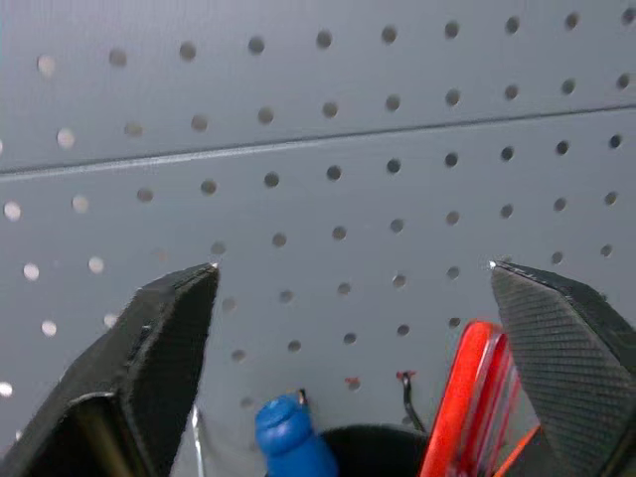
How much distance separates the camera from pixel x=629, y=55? 17 cm
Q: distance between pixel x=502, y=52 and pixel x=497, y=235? 8 cm
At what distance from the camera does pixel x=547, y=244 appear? 19 cm
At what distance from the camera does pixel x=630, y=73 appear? 17 cm
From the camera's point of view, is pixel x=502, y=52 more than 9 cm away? yes
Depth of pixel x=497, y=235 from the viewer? 19 cm
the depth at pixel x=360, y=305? 19 cm
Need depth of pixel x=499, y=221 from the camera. 19 cm
